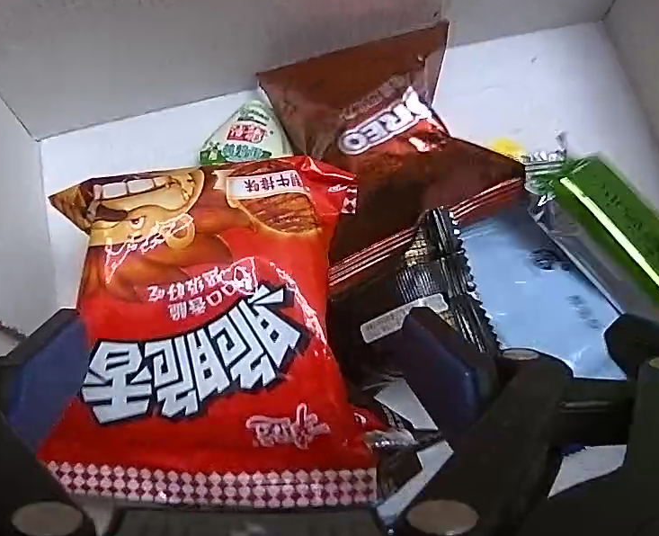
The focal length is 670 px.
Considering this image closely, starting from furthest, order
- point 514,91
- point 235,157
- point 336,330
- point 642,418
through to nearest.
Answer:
point 514,91, point 235,157, point 336,330, point 642,418

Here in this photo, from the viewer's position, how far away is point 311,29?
25.2 centimetres

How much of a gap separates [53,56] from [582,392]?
21.3 centimetres

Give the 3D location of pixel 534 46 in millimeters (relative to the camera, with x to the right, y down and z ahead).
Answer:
(96, -98, 288)

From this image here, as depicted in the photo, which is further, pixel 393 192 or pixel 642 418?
pixel 393 192

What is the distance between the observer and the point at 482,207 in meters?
0.231

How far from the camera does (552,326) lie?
0.218 meters

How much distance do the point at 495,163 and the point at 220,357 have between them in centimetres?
11.3

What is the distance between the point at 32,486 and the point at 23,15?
0.187 meters

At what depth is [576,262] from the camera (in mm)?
225

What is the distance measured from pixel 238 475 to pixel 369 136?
11.4cm

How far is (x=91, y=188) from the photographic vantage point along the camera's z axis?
0.196 meters

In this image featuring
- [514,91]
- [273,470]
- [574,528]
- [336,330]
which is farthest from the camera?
[514,91]

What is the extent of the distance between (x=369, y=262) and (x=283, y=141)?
0.070 meters

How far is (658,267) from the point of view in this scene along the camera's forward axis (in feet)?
0.687

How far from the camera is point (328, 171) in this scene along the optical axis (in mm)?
211

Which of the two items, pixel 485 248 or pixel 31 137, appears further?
pixel 31 137

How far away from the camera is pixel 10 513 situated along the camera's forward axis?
6.2 centimetres

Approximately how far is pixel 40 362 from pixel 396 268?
12.7 centimetres

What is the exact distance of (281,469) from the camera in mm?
184

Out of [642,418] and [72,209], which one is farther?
[72,209]

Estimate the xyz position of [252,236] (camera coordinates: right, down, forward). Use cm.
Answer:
(-2.2, -0.9, 19.3)

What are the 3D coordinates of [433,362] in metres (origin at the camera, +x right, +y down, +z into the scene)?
(0.020, 0.018, 0.124)
